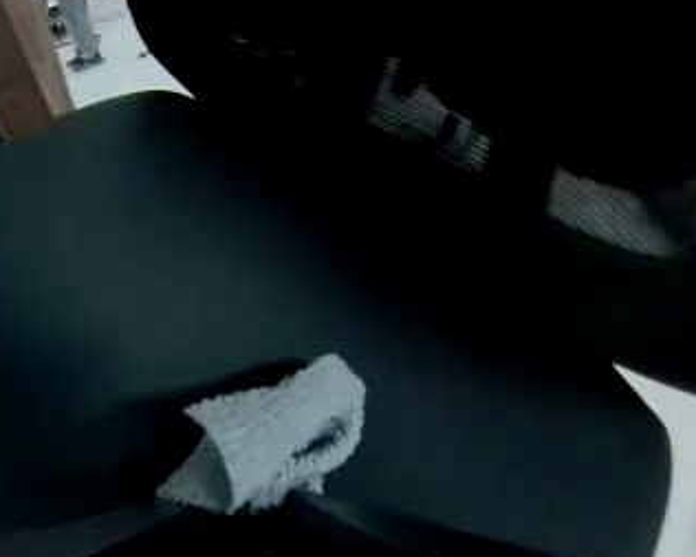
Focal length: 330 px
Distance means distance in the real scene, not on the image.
How far apart, point to point, are the spot at (146, 529) and the spot at (342, 412)? Use a full sentence.
Answer: The vector from the spot at (146, 529) to the spot at (342, 412) has a length of 67 mm.
How much deeper does the spot at (45, 69) sit in the image than the spot at (146, 529)? Use a full sentence.
Answer: The depth of the spot at (45, 69) exceeds that of the spot at (146, 529) by 400 mm.
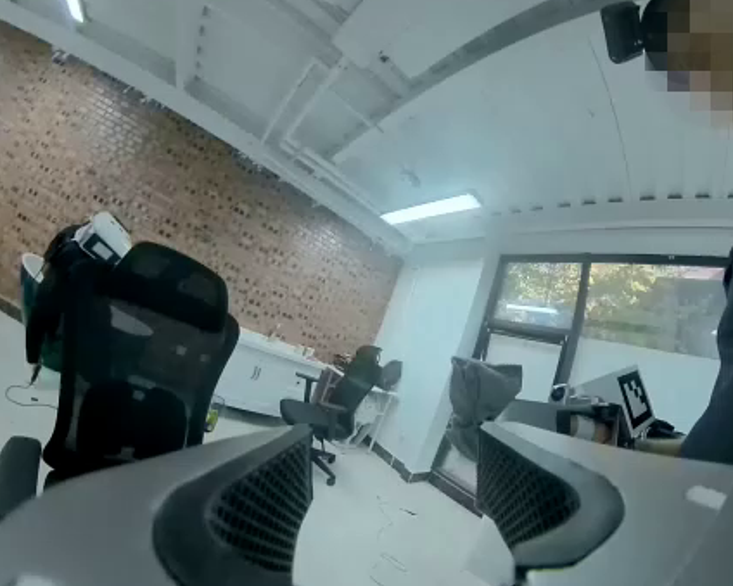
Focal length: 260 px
How far apart, point to point, are the spot at (581, 102) and the spot at (346, 308)? Use a full sentence.
Answer: The vector from the spot at (581, 102) to the spot at (346, 308) has a length of 3125 mm.
How much deeper does the spot at (517, 268) sit in the image than the spot at (407, 177)? Use a full sentence.
Answer: The depth of the spot at (517, 268) exceeds that of the spot at (407, 177) by 538 mm.
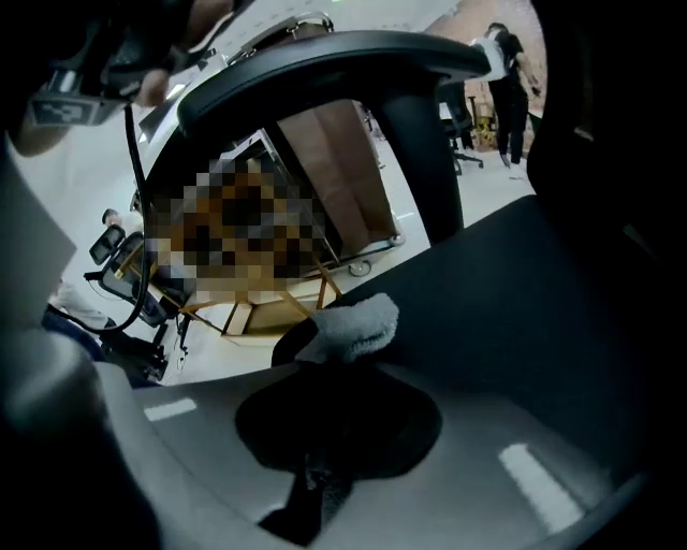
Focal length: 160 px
How far apart, point to point, are the spot at (342, 216) and the spot at (365, 153)? Use a full sentence.
Answer: The vector from the spot at (342, 216) to the spot at (365, 153) has a length of 245 mm.
